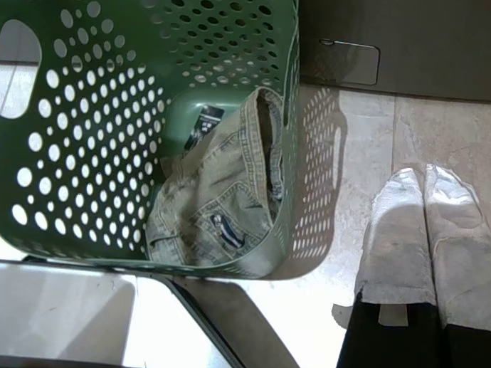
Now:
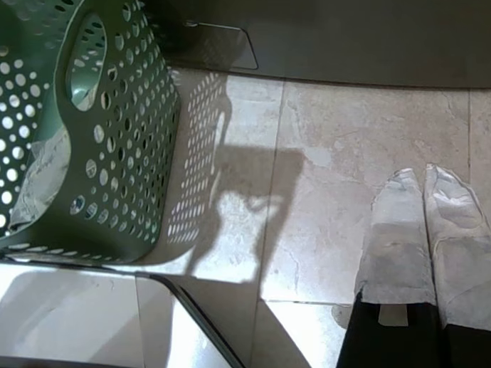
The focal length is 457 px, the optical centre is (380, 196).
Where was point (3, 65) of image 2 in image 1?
[140, 82]
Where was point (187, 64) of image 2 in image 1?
[304, 79]
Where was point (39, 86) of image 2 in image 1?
[163, 102]
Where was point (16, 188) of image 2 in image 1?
[147, 204]
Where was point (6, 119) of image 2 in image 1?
[141, 135]
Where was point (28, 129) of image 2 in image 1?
[156, 144]
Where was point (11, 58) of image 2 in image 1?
[147, 75]
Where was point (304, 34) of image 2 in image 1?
[437, 53]
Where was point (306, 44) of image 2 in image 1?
[435, 62]
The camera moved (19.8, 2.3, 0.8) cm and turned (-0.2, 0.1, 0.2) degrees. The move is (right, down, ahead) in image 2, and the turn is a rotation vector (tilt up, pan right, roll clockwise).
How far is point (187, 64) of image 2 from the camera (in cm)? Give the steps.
Same point in image 1: (304, 79)
Lens distortion: small
With the camera's turn undone = (304, 79) rotated by (0.2, -0.1, -0.2) degrees = (303, 78)
Shift in x = 303 − 187 = 116 px
Pixels from centre = 303 − 380 = -77 px
Depth = (focal length × move right − pixels from centre × move ahead) ÷ shift = (457 × 19.8 − (-77) × 0.8) ÷ 116 = (9048.6 − (-61.6)) ÷ 116 = 9110.2 ÷ 116 = 78.5 cm
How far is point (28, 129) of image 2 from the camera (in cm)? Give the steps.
Same point in image 1: (156, 144)
Lens distortion: small
With the camera's turn undone = (156, 144) rotated by (0.2, -0.1, -0.2) degrees = (155, 143)
Shift in x = 155 − 28 = 127 px
Pixels from centre = 155 − 380 = -225 px
Depth = (focal length × move right − pixels from centre × move ahead) ÷ shift = (457 × 19.8 − (-225) × 0.8) ÷ 127 = (9048.6 − (-180)) ÷ 127 = 9228.6 ÷ 127 = 72.7 cm
